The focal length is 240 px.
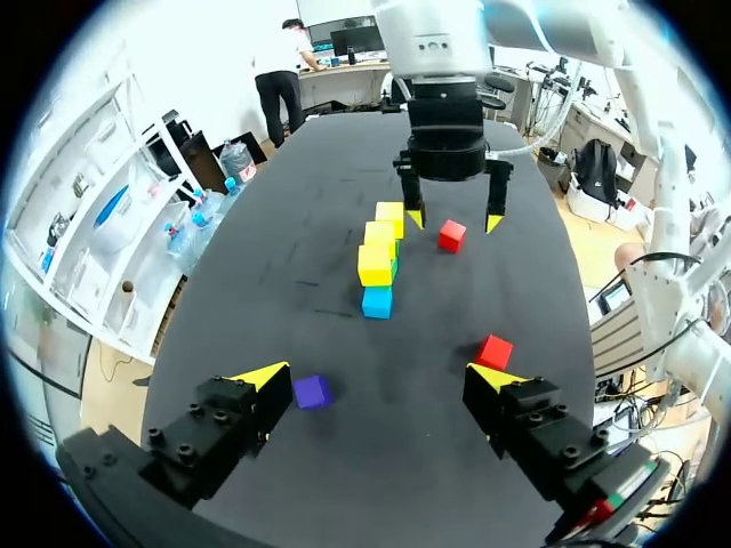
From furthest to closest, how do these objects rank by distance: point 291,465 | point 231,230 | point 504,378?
point 231,230
point 291,465
point 504,378

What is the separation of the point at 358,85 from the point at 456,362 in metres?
3.37

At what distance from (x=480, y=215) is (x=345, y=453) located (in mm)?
391

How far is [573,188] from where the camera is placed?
1233 millimetres

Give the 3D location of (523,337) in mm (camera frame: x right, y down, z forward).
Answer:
(184, 73, 255)

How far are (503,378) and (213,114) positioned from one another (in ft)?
8.96

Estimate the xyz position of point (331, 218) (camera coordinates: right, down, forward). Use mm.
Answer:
(-74, -101, 388)

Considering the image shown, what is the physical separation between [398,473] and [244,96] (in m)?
3.16

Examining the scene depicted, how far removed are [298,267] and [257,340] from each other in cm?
12.2

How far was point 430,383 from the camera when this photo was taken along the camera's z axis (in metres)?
0.24

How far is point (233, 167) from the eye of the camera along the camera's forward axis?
1652mm

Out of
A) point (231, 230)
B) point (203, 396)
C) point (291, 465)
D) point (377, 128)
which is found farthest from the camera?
point (377, 128)

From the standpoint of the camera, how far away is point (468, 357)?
0.25 metres

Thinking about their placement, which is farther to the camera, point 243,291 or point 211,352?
point 243,291

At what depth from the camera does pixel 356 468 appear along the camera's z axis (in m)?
0.20

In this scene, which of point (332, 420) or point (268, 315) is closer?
point (332, 420)

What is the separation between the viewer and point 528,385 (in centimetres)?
6.9

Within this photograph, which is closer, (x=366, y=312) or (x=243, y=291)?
(x=366, y=312)

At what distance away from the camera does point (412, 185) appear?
274mm

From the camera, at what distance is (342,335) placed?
0.927 ft

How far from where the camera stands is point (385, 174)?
1.442ft

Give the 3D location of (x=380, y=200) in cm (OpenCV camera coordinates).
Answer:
(0.8, -13.5, 39.8)

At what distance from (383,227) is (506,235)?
219 millimetres
